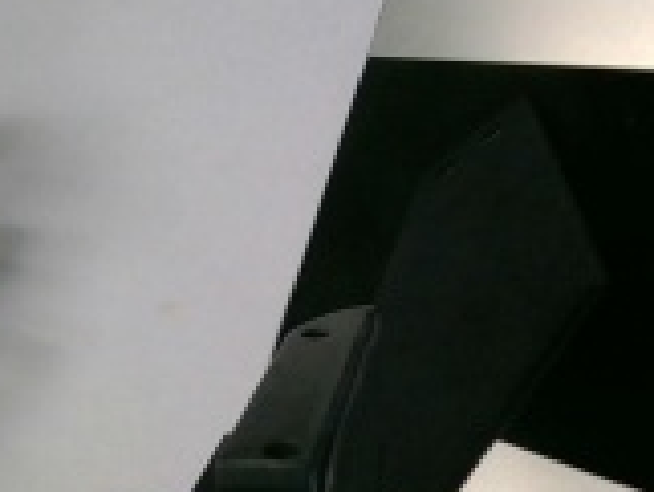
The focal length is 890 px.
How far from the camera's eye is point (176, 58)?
1.208ft

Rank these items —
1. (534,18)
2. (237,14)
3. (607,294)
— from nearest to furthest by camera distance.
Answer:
(607,294)
(534,18)
(237,14)

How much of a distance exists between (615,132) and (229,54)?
17.0 cm

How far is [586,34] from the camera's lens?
0.782 feet

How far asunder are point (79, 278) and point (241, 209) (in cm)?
9.0

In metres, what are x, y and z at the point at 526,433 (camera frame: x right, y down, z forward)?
(0.050, 0.047, 0.216)

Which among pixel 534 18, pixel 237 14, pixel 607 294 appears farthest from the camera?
pixel 237 14

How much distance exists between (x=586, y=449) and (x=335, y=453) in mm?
144

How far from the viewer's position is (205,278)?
0.320m

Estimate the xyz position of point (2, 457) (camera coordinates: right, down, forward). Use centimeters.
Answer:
(-12.6, 8.5, 37.1)

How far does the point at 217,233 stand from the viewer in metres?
0.322

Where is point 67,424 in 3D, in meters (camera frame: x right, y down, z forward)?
(-0.096, 0.068, 0.350)

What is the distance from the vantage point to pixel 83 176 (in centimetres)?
39.0

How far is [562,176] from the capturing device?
0.740 ft

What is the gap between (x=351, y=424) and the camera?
0.083 meters

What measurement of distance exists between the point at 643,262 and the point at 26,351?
26.6 centimetres

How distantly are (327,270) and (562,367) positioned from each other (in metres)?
0.089

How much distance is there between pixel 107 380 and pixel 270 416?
0.896 feet

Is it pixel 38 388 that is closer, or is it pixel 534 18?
pixel 534 18

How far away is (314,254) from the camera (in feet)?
0.927

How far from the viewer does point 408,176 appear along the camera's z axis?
266 mm

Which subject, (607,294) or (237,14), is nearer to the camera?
(607,294)
